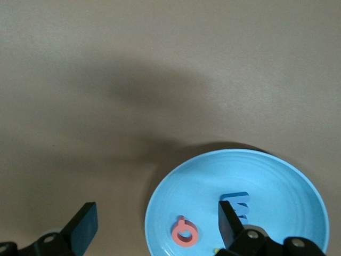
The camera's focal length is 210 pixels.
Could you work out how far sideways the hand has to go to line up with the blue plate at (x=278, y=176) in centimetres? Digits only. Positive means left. -12.8
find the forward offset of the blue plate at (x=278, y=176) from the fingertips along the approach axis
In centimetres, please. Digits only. 6.0
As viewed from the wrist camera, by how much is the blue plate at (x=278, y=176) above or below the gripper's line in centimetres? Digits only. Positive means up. 0.1
